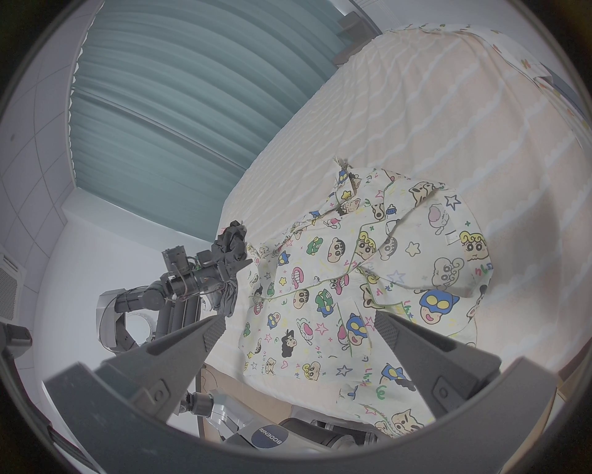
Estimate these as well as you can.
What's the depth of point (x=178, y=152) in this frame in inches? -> 52.2
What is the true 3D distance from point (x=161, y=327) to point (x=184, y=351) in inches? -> 99.2
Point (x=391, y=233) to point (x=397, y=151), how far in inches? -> 7.2
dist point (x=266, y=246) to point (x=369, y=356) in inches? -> 16.6
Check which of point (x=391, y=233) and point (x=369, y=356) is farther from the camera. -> point (x=391, y=233)
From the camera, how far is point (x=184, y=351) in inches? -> 2.0
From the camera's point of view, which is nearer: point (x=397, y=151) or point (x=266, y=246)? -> point (x=397, y=151)
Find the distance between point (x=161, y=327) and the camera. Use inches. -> 59.9
